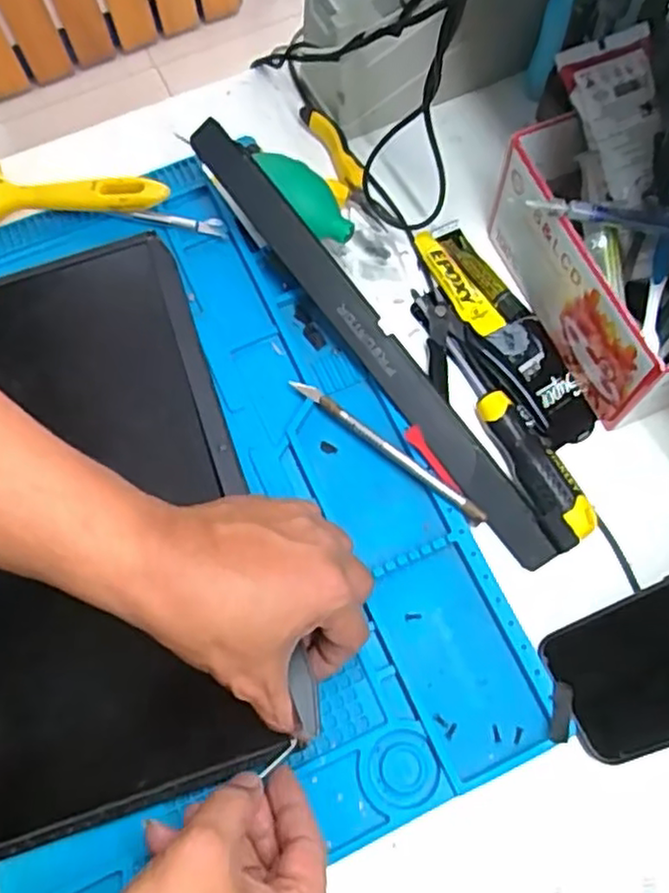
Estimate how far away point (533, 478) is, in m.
0.414
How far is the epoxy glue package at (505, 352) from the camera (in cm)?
47.1
